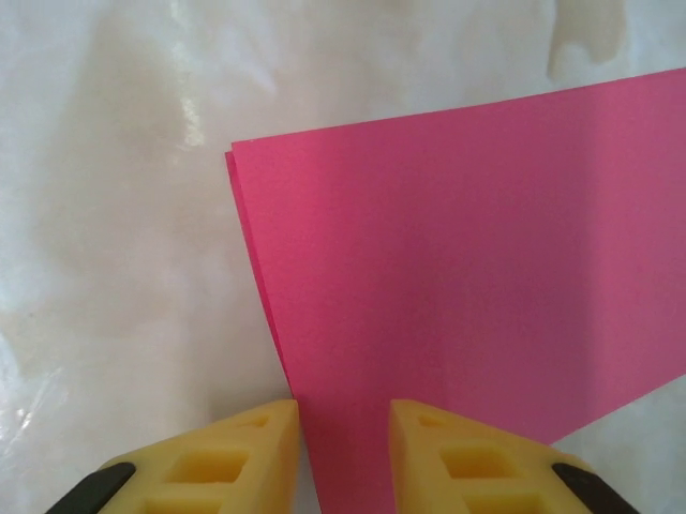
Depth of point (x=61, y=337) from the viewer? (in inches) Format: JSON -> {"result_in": 3.3}
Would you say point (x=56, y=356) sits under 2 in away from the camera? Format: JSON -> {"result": false}
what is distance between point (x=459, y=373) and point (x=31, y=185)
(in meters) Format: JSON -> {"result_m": 0.105}
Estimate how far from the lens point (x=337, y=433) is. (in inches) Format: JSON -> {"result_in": 4.0}
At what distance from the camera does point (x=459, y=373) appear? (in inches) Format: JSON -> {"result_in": 4.4}
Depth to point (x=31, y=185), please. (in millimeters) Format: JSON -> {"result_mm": 77}
